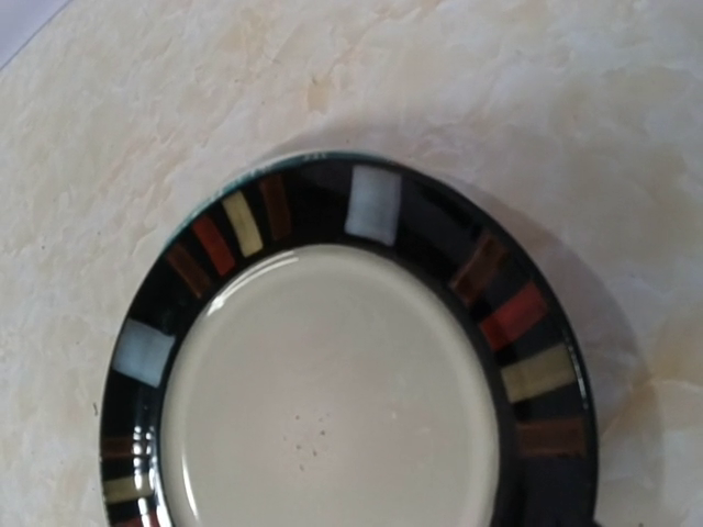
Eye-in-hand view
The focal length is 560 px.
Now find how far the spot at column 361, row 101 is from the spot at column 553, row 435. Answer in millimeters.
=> 175 millimeters
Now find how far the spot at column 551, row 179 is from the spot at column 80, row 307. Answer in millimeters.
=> 293 millimeters
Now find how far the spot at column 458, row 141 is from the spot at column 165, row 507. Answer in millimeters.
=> 210 millimeters
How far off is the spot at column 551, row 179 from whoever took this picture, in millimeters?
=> 210 millimeters
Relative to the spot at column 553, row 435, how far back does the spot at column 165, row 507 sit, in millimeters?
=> 83 millimeters
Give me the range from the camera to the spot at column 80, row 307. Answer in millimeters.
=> 344 millimeters
